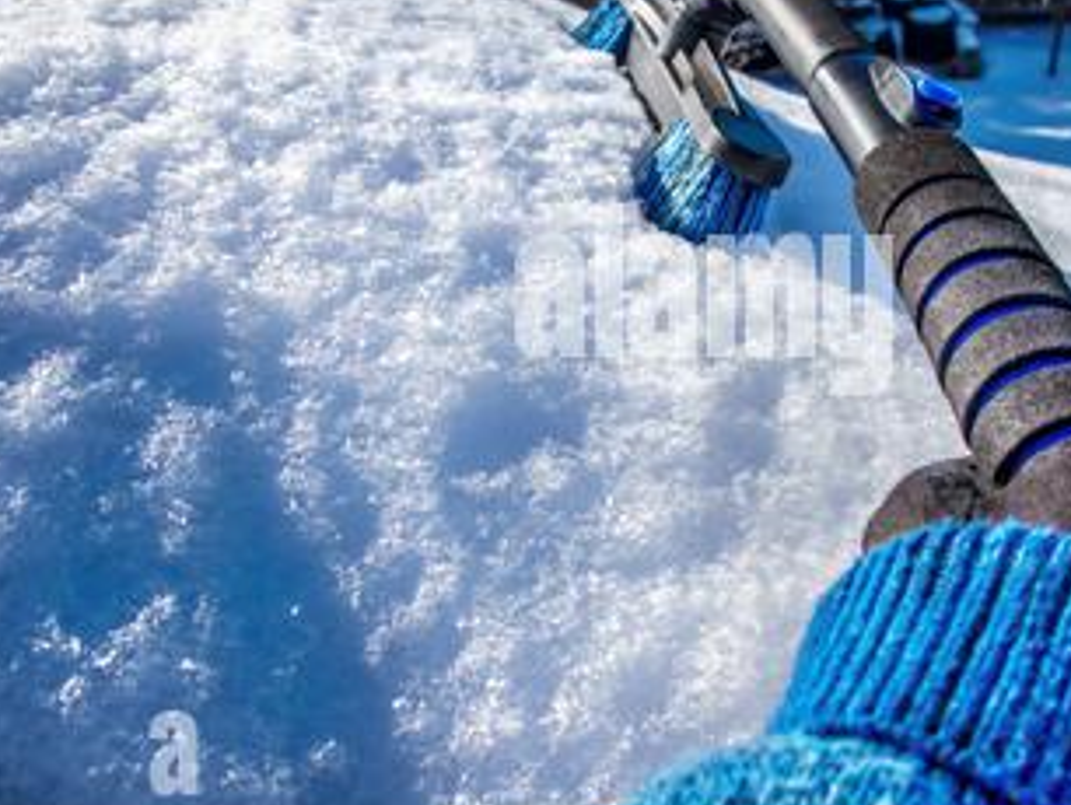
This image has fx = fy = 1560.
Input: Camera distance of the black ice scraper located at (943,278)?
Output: 0.646 meters.
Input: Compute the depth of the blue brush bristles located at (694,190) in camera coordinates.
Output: 0.873 meters.
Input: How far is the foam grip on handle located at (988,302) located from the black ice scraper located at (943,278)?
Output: 0.029 meters.
